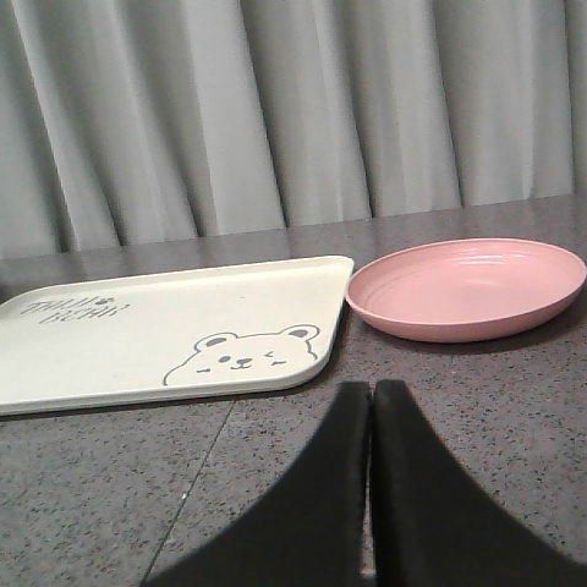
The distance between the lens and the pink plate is 534 mm.
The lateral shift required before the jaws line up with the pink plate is 87 mm to the right.
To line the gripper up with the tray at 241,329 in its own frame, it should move 109 mm to the left and 160 mm down.
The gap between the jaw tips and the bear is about 376 mm.
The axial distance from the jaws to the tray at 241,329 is 369 mm.
